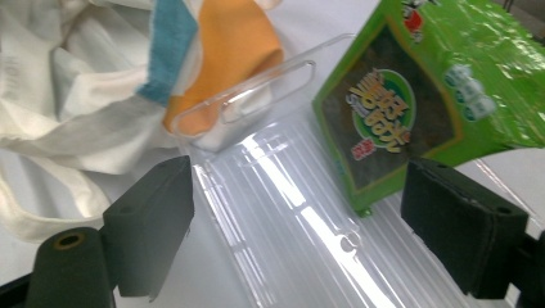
If you measured from the camera, would the surface at (476, 23) or the packet at pixel (417, 96) be closer? Return JSON.
Answer: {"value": "surface at (476, 23)"}
Camera-to-surface at (54, 118) range, in cm? No need to be exact. Return JSON.
Answer: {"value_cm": 27}
Would the surface at (346, 163) be farther from the viewpoint than the surface at (465, 257)? Return JSON.
Answer: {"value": true}
From the camera, how far is the surface at (246, 170), in cm? No need to be exact. Return JSON.
Answer: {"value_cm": 26}
Estimate the distance from the camera to the surface at (494, 104). Report lengths in cm. No need to be exact. Return JSON.
Answer: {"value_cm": 11}
In this picture, how far from the camera is the surface at (27, 113), in cm? No need to be exact. Return JSON.
Answer: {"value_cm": 24}
